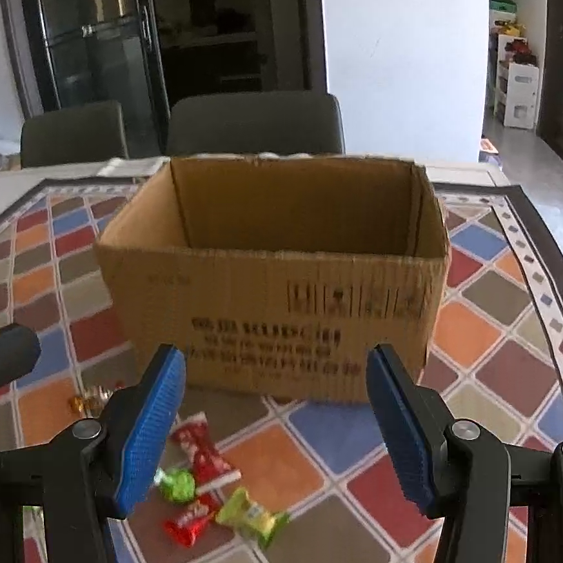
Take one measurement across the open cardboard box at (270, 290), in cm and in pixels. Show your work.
Physical span ≈ 20.5 cm
Opposite edges: (266, 395), (276, 156)
Span in pixels = √((276 − 266)² + (395 − 156)²) = 239 px
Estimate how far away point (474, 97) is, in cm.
127.3
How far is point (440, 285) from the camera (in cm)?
21.5
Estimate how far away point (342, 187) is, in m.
0.347
